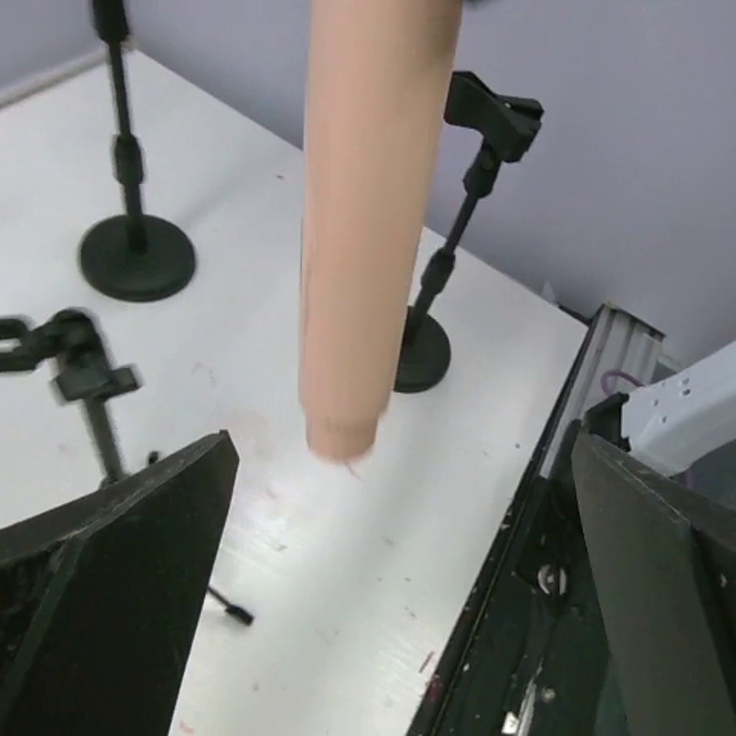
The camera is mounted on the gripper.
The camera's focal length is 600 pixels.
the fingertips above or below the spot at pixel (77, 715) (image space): above
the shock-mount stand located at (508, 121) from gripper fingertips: 33 centimetres
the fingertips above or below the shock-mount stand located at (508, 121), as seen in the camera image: below
